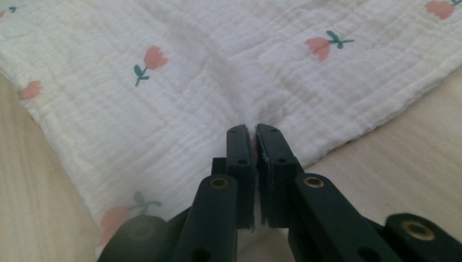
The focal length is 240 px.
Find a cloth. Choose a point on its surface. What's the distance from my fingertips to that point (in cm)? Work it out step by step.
Where the fingertips would meet: pixel (249, 149), depth ≈ 11.2 cm
Cloth: pixel (191, 82), depth ≈ 12.2 cm
Forward = object depth - fingertip depth = 12.2 - 11.2 = 1.0 cm
Right of the fingertips ≈ -2.9 cm
Down from the fingertips ≈ -3.4 cm
Distance = sqrt(forward^2 + right^2 + down^2) = sqrt(1.0^2 + (-2.9)^2 + (-3.4)^2) = 4.6 cm
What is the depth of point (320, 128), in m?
0.100
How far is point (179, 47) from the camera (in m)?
0.137
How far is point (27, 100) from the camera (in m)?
0.121
